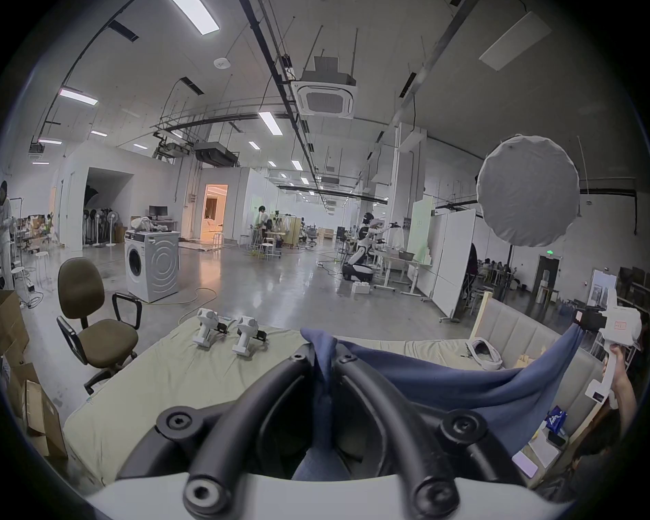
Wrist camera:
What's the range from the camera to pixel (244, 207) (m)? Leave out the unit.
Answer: 6.45
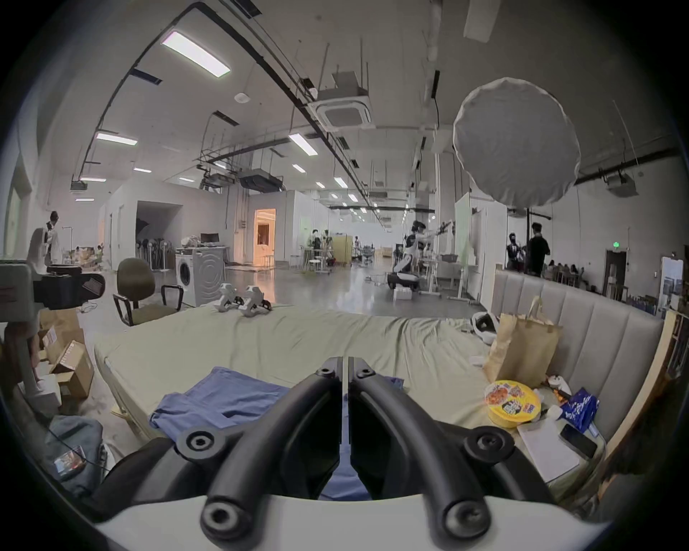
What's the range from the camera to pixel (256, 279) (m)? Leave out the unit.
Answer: 4.92
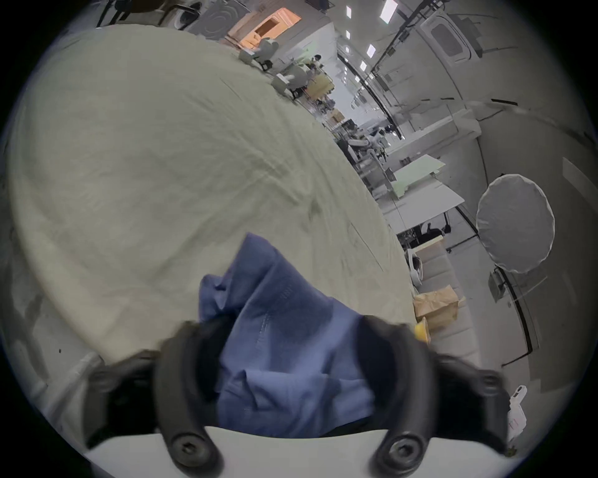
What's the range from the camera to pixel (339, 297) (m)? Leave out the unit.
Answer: 0.22
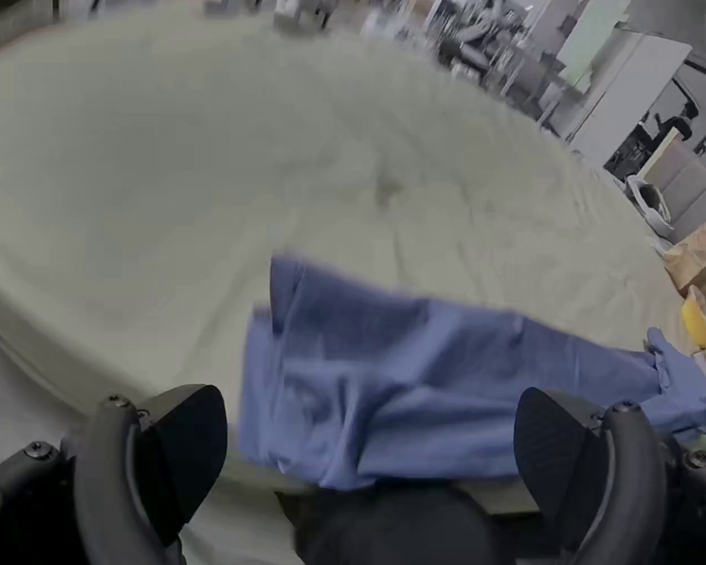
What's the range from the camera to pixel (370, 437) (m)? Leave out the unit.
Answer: 0.16
